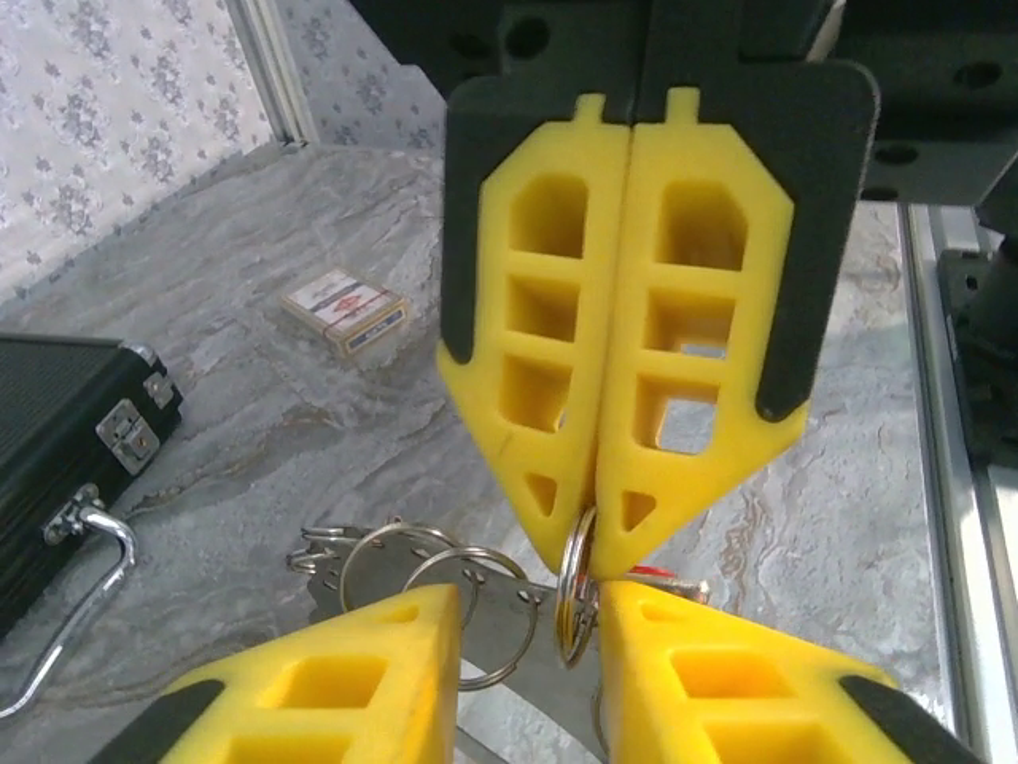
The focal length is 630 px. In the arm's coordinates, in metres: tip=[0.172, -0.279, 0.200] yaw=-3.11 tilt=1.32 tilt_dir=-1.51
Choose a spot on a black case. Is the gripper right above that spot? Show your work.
Black case: pixel (56, 406)
Where the gripper would land: below the picture
Gap right in the picture ≈ -0.266 m
Gap up in the picture ≈ 0.196 m
Picture right, in the arm's axes = (cos(yaw), sin(yaw)) = (cos(-3.11), sin(-3.11)) = (-1.000, -0.032)
Picture up, in the arm's axes = (-sin(yaw), cos(yaw)) = (0.032, -1.000)
Move = gap right · picture right + gap up · picture up = -0.266 · (-1.000, -0.032) + 0.196 · (0.032, -1.000) = (0.272, -0.187) m
Goal = tip + move = (0.172, -0.279) + (0.272, -0.187) = (0.444, -0.466) m
Length of the move = √(0.272² + (-0.187)²) = 0.330 m
Lined up (within 0.02 m)? 0.330 ≥ 0.02, so no
